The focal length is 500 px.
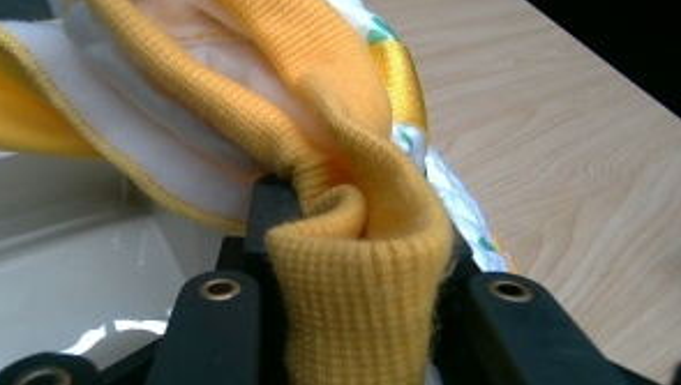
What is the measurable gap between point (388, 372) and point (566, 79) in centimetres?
53.8

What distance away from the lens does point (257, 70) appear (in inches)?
3.97

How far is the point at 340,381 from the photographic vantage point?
0.229 ft

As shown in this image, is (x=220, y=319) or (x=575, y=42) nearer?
(x=220, y=319)

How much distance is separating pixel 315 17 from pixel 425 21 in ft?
1.534

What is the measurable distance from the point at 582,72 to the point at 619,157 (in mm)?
124

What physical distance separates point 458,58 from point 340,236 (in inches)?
18.23

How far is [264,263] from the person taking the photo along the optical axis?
0.078 m

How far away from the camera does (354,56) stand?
0.325ft

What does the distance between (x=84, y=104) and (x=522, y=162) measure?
386 mm

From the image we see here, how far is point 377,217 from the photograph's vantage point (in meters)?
0.082

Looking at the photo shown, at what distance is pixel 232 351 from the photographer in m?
0.060

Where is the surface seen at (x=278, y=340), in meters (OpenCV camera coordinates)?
(-0.010, 0.023, 0.077)

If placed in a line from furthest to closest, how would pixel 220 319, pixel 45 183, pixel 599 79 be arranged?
pixel 599 79 > pixel 45 183 > pixel 220 319

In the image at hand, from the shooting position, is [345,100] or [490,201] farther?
[490,201]

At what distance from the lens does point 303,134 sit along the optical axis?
0.309ft

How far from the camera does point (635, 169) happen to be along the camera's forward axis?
18.56 inches

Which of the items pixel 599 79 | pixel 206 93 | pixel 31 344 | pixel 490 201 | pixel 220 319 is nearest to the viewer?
pixel 220 319

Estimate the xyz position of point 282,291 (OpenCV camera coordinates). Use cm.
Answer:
(-0.9, 1.5, 7.5)

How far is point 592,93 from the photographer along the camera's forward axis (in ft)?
1.753

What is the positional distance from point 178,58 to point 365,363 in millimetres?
64

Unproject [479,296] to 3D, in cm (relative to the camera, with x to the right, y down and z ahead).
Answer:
(2.0, 1.5, 7.5)

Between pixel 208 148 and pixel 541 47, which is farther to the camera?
pixel 541 47
